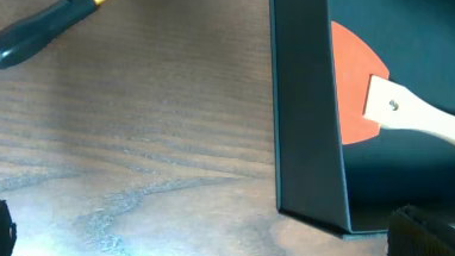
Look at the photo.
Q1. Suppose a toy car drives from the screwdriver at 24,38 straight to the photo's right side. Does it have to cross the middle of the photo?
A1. Yes.

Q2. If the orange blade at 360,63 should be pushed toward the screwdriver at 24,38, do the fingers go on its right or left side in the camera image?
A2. Right.

